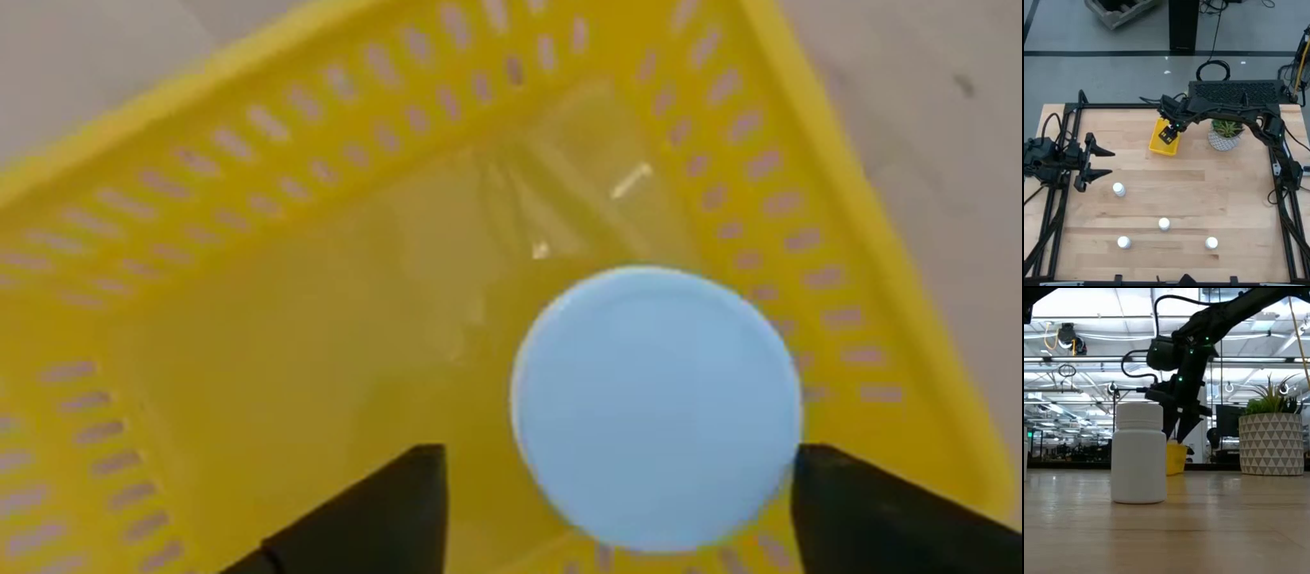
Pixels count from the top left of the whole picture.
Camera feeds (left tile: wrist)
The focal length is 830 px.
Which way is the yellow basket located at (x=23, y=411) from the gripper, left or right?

left

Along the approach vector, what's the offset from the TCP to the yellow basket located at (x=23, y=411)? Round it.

0.04 meters

